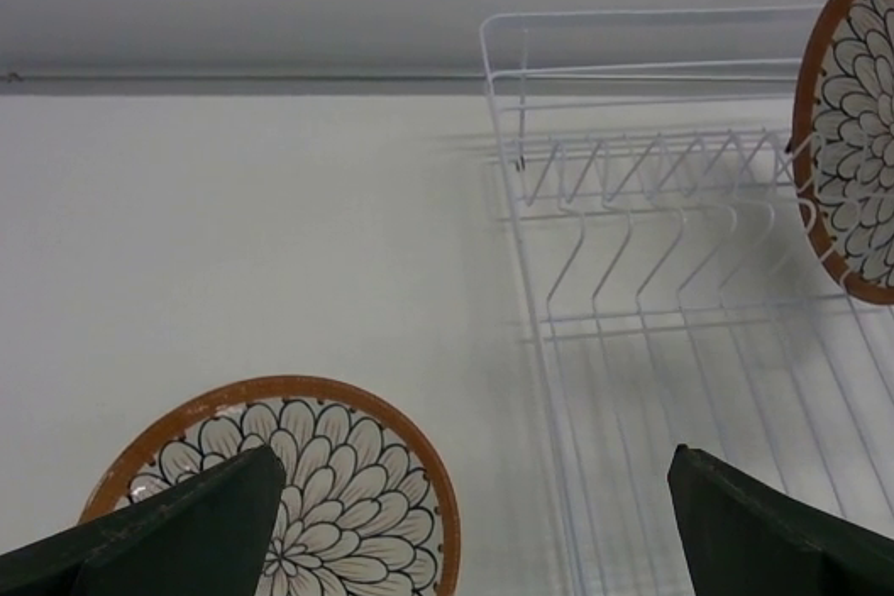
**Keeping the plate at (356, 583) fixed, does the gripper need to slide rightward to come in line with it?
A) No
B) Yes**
A) No

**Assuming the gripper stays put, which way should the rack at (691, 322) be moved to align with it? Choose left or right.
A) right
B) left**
B) left

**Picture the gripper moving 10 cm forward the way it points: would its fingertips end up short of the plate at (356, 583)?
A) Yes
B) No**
B) No

